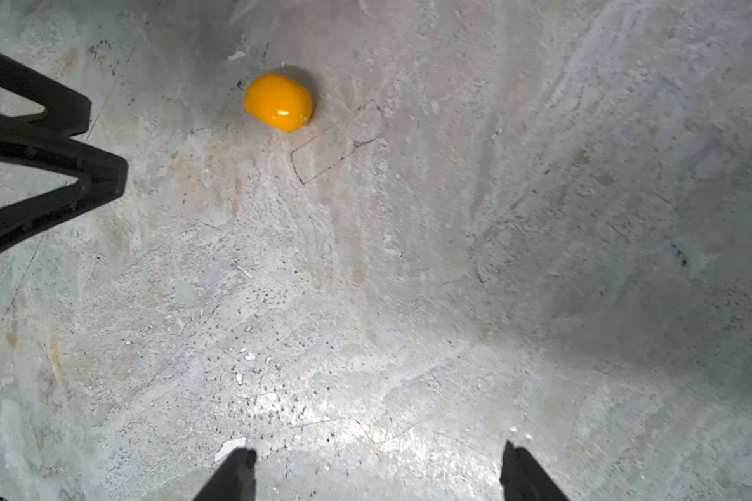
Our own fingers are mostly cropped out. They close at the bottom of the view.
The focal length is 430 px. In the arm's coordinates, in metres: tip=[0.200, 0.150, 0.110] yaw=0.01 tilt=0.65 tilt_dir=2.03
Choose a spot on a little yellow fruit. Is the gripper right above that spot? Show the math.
Little yellow fruit: at (276, 99)
Going straight down, the gripper lands at: (445, 374)
Offset right in the picture ≈ -0.079 m
Offset up in the picture ≈ 0.123 m
Picture right, in the arm's axes = (cos(yaw), sin(yaw)) = (cos(0.01), sin(0.01)) = (1.000, 0.010)
Picture up, in the arm's axes = (-sin(yaw), cos(yaw)) = (-0.010, 1.000)
Move = offset right × picture right + offset up × picture up = -0.079 × (1.000, 0.010) + 0.123 × (-0.010, 1.000) = (-0.080, 0.122) m
Target = tip + move = (0.200, 0.150) + (-0.080, 0.122) = (0.120, 0.272) m
Length of the move = √((-0.080)² + 0.122²) = 0.146 m
Lined up (within 0.02 m)? 0.146 ≥ 0.02, so no
